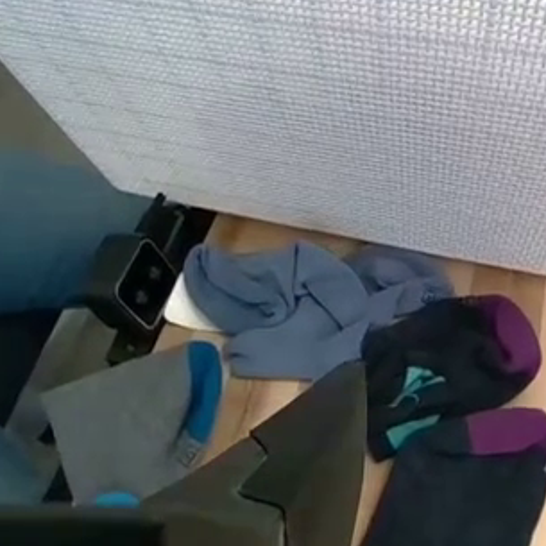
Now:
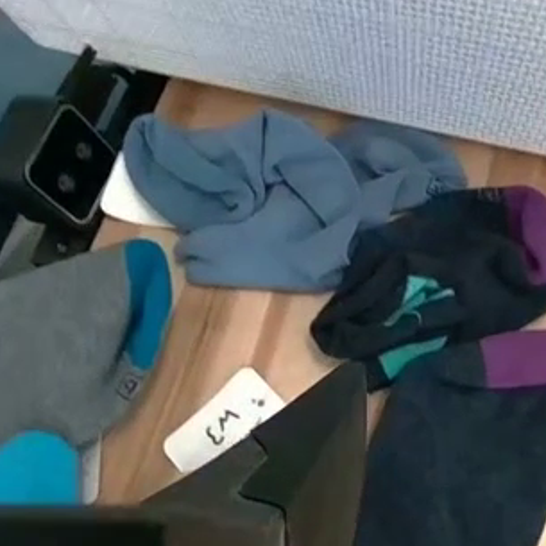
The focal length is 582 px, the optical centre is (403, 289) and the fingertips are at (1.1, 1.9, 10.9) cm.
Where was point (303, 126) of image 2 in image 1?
[325, 250]
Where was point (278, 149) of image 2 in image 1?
[306, 269]
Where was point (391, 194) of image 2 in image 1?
[393, 302]
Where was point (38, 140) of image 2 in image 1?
[125, 266]
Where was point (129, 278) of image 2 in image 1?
[191, 372]
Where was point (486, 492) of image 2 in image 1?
[472, 540]
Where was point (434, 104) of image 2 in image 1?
[426, 230]
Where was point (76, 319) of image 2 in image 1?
[148, 404]
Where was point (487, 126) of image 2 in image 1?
[469, 246]
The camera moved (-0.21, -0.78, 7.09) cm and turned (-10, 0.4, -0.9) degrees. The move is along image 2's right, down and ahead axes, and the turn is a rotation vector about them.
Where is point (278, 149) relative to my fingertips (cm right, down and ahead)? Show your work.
Match in image 1: (306, 269)
Lens distortion: small
With the camera's turn undone = (306, 269) rotated by (10, -0.4, 0.9) degrees = (301, 164)
Shift in x = 301 - 278 = 23 px
Pixels from centre = 301 - 403 = -102 px
Depth = (focal length * move right - pixels from centre * move ahead) / shift = (582 * (-0.21) - (-102) * 7.09) / 23 = (-122.22 - (-723.18)) / 23 = 600.96 / 23 = 26.1 cm
Right of the camera = (x - centre x) * depth / focal length = (278 - 403) * 26.1 / 582 = -5.6 cm
Down from the camera = (y - centre y) * depth / focal length = (149 - 289) * 26.1 / 582 = -6.3 cm
Offset = (right, down, depth) - fingertips = (-5.6, -6.3, 26.1) - (1.1, 1.9, 10.9) = (-6.7, -8.2, 15.2) cm
Between the fingers? no
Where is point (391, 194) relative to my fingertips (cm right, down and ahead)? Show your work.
Match in image 1: (393, 302)
Lens distortion: small
With the camera's turn undone = (393, 302) rotated by (10, -0.4, 0.9) degrees = (389, 200)
Shift in y = 200 - 194 = 6 px, too small to triangulate
Depth: about 27.0 cm
Right of the camera = (x - centre x) * depth / focal length = (391 - 403) * 27.0 / 582 = -0.6 cm
Down from the camera = (y - centre y) * depth / focal length = (194 - 289) * 27.0 / 582 = -4.4 cm
Offset = (right, down, depth) - fingertips = (-0.6, -4.4, 27.0) - (1.1, 1.9, 10.9) = (-1.7, -6.3, 16.1) cm
Between the fingers? no
